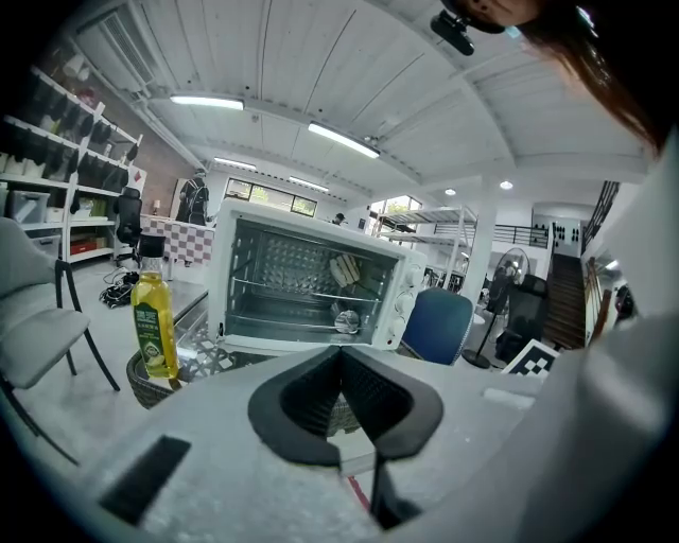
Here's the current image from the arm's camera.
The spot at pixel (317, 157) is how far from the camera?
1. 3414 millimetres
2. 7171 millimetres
1
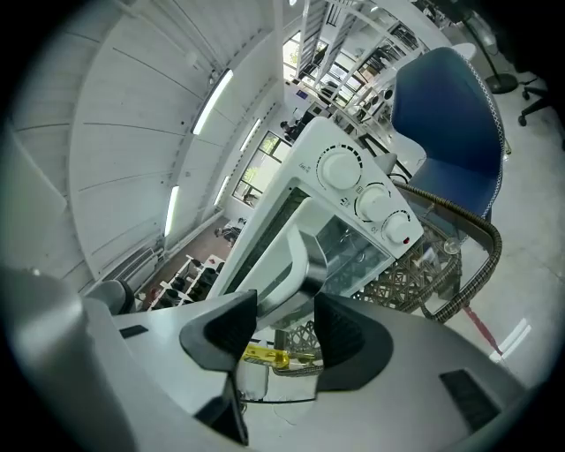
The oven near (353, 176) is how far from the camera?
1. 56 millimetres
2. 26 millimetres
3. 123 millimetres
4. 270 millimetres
3
